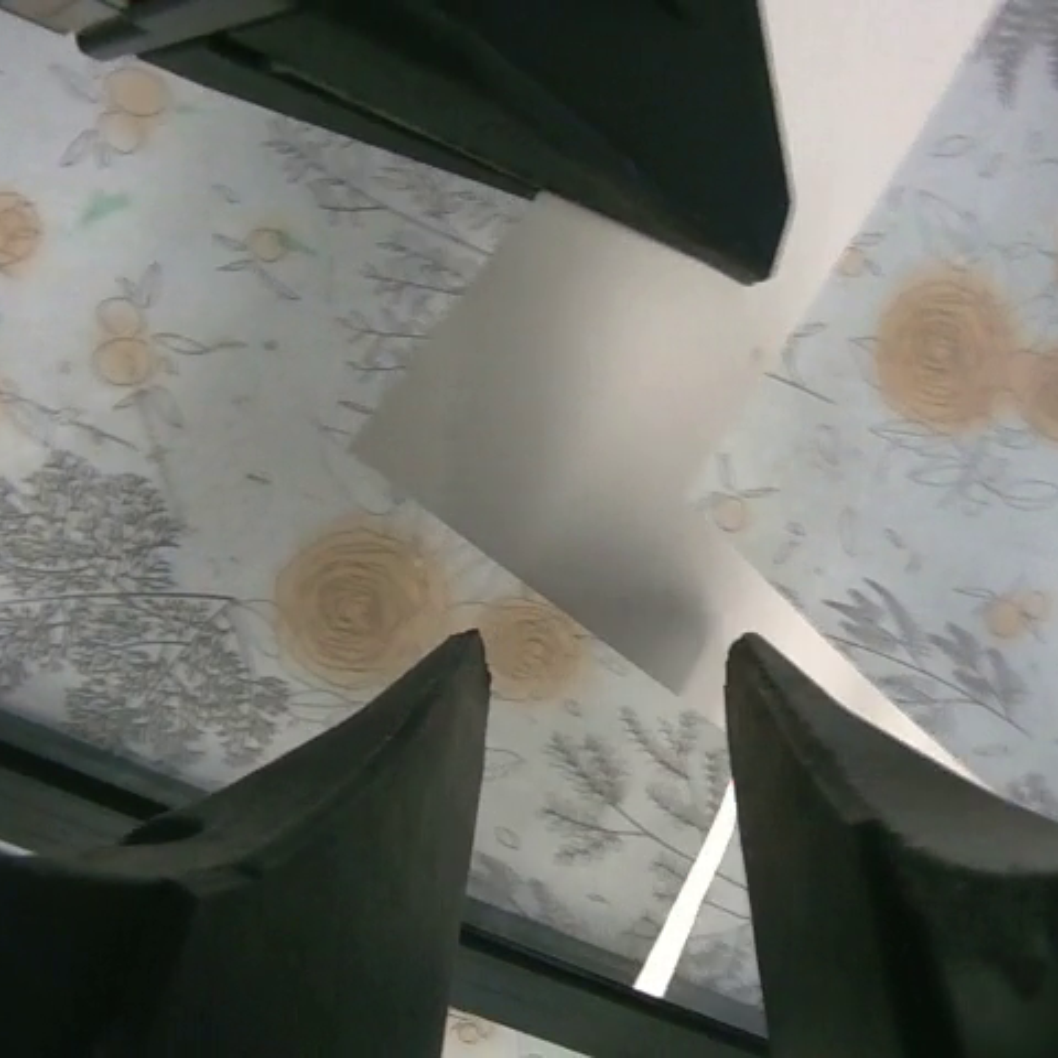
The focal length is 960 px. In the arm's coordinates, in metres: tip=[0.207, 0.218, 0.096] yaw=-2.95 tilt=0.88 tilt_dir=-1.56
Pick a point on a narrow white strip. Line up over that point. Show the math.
Narrow white strip: at (660, 964)
Spot straight below the gripper: (525, 606)
Gap right in the picture ≈ 0.035 m
Gap up in the picture ≈ -0.096 m
Picture right, in the arm's axes = (cos(yaw), sin(yaw)) = (cos(-2.95), sin(-2.95)) = (-0.982, -0.190)
Picture up, in the arm's axes = (-sin(yaw), cos(yaw)) = (0.190, -0.982)
Move = gap right × picture right + gap up × picture up = 0.035 × (-0.982, -0.190) + (-0.096) × (0.190, -0.982) = (-0.053, 0.088) m
Target = tip + move = (0.207, 0.218) + (-0.053, 0.088) = (0.154, 0.306) m
Distance to move = √((-0.053)² + 0.088²) = 0.103 m
Lined up before the move (within 0.02 m)? 0.103 ≥ 0.02, so no
